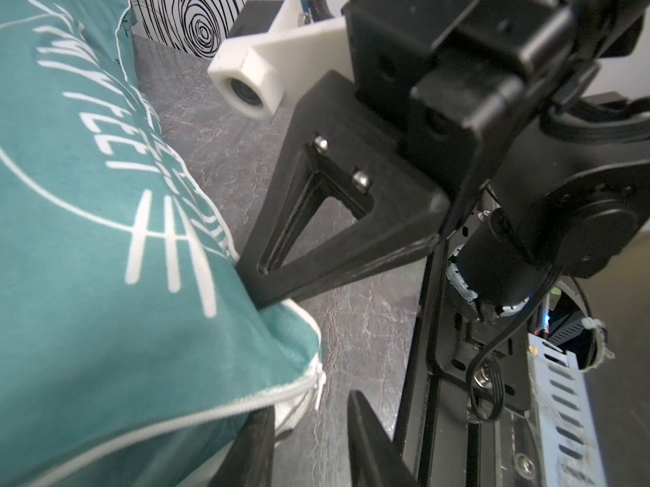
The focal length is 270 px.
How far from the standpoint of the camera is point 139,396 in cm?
7.2

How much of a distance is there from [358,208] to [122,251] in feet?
0.268

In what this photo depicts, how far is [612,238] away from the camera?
15.1cm

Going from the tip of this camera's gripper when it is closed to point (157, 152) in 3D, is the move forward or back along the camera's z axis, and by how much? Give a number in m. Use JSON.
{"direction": "forward", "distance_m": 0.026}

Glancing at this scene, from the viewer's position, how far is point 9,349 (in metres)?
0.064

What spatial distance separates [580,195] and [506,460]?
15.5cm

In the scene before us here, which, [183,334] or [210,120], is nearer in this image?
[183,334]

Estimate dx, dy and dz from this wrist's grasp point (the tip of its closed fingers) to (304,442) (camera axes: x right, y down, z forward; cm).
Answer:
(-0.8, 6.0, 6.6)

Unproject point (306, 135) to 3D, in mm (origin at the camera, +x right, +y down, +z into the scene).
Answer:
(-7, -38, 103)

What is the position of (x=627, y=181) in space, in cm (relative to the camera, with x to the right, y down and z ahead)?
(13.8, -2.7, 13.2)

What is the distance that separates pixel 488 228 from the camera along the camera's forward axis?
21.1 centimetres

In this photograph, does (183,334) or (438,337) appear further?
(438,337)

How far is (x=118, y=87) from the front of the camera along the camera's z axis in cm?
13.6

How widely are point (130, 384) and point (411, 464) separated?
0.167m

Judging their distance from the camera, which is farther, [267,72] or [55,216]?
[267,72]

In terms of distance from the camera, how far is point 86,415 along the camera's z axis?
2.63 inches

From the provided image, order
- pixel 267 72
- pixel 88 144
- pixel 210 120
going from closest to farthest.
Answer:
pixel 88 144 < pixel 267 72 < pixel 210 120

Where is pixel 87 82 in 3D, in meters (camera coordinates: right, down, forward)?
(-0.108, -0.069, 0.118)

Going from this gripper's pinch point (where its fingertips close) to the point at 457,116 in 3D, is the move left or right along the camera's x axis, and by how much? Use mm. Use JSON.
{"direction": "right", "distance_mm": 38}

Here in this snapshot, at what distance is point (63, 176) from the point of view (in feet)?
0.274

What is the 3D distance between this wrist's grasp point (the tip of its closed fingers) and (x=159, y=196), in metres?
0.087

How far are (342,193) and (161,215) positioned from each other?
0.221 feet

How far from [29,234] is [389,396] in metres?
0.199

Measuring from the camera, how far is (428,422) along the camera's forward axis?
18.3 cm

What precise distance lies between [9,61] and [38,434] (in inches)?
5.08

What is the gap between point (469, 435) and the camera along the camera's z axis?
7.24 inches

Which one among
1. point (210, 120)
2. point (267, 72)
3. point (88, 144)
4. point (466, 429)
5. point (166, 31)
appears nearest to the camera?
point (88, 144)
